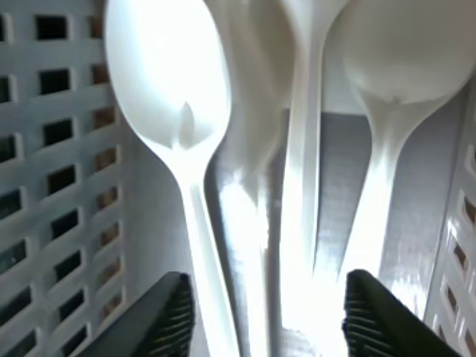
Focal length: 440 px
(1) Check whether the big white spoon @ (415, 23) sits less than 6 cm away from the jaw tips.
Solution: No.
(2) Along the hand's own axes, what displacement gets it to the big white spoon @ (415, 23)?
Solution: 4.2 cm to the right, 5.2 cm up and 5.1 cm forward.
